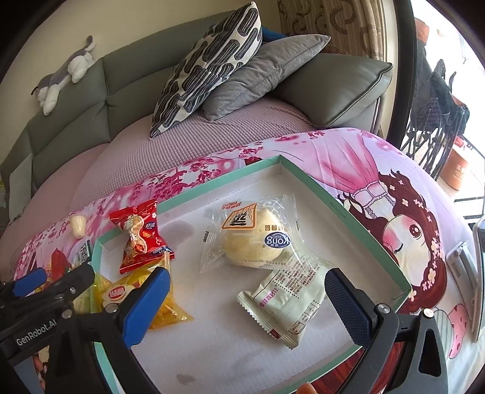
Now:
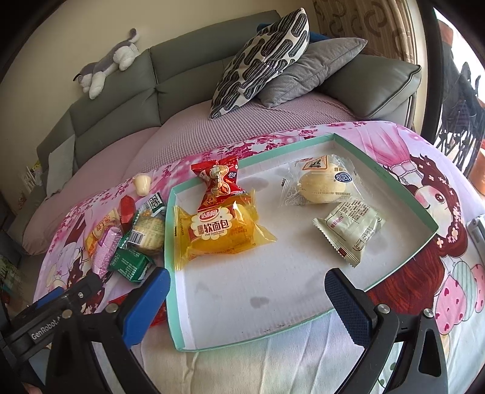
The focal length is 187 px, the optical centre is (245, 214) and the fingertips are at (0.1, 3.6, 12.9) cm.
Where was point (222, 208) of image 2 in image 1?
[129, 285]
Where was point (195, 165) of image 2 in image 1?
[112, 214]
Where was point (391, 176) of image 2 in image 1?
[352, 213]
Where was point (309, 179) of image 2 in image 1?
[231, 243]
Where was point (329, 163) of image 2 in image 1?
[258, 218]
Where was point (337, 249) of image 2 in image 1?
[268, 331]
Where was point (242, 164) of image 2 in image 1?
[163, 208]
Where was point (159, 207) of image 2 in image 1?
[87, 262]
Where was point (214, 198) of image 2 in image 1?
[132, 258]
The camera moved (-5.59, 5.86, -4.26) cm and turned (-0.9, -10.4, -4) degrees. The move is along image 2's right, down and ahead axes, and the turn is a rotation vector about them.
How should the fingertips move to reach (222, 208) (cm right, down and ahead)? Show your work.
In image 1: (129, 285)
Lens distortion: too large to triangulate
Depth by eye ≈ 18.8 cm
Right of the camera = (x - centre x) · depth / focal length = (222 - 245) · 18.8 / 187 = -2.3 cm
Down from the camera = (y - centre y) · depth / focal length = (208 - 214) · 18.8 / 187 = -0.6 cm
Offset = (right, down, depth) - fingertips = (-2.3, -0.6, 18.8) - (0.1, 3.6, 12.9) = (-2.4, -4.2, 5.9) cm
Is that point where the fingertips would close? no
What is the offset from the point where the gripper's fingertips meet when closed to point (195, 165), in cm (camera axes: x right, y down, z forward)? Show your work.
In image 1: (112, 214)
Lens distortion: significant, but it mostly cancels in the depth
Corrected for the turn = (112, 214) rotated by (0.9, 10.4, 4) degrees = (158, 204)
Parallax in y = 204 - 165 = 39 px
Pixels from centre = 204 - 214 = -10 px
Depth = (focal length · move down - pixels from centre · move ahead) / parallax = (187 · 5.86 - (-10) · (-4.26)) / 39 = (1095.82 - 42.6) / 39 = 1053.22 / 39 = 27.0 cm
Right of the camera ≈ -7.7 cm
Down from the camera ≈ -7.3 cm
Offset = (right, down, depth) - fingertips = (-7.7, -7.3, 27.0) - (0.1, 3.6, 12.9) = (-7.8, -10.9, 14.1) cm
Is that point where the fingertips would close? no
